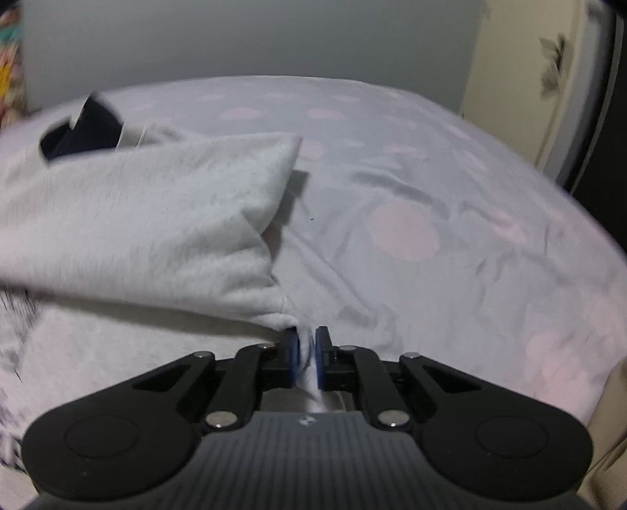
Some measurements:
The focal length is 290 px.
the spot at pixel column 510, row 121 z-depth:
1.335m
the cream wardrobe door at pixel column 525, row 79 z-depth:
1.109m
the spot at pixel column 160, row 62 z-depth:
1.290m
the spot at pixel column 527, row 103 z-depth:
1.157m
the spot at pixel column 326, row 59 z-depth:
1.495m
the spot at pixel column 192, row 305 z-depth:
0.151m
